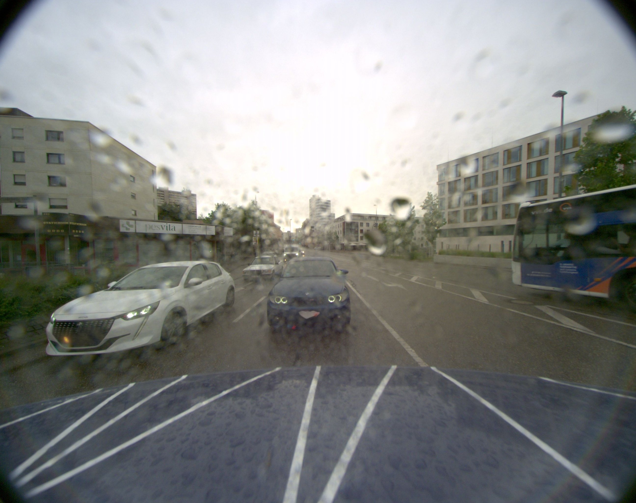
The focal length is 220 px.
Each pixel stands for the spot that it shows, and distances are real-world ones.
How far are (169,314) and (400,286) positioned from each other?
343 inches

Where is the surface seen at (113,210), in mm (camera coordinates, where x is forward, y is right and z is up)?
(31549, -29018, 6065)

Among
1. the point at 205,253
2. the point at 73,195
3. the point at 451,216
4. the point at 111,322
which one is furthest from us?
the point at 451,216

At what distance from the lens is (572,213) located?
5.71m

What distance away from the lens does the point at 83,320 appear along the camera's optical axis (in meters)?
3.31

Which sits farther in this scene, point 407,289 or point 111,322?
point 407,289

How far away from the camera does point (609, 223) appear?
5139mm

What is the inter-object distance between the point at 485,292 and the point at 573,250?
2.76 meters

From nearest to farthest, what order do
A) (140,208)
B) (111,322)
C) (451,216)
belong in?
(111,322) → (140,208) → (451,216)

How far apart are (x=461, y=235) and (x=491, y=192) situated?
31.9ft

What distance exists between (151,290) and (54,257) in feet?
58.9

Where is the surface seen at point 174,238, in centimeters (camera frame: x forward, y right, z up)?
(1858, -1201, 127)

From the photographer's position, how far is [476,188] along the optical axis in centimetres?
4490

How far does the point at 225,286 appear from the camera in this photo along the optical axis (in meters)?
6.24

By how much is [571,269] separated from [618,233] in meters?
1.17

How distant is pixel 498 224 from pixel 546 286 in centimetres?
4519

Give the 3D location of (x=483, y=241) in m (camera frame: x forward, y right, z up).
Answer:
(43.89, 32.33, 2.43)

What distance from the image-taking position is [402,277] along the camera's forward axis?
41.7 ft

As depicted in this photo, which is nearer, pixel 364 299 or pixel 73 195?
pixel 364 299

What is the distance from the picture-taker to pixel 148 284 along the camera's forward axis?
5467 millimetres

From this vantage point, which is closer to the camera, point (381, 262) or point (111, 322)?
point (111, 322)

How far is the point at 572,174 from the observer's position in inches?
458

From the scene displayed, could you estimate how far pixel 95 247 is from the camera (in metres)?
15.4
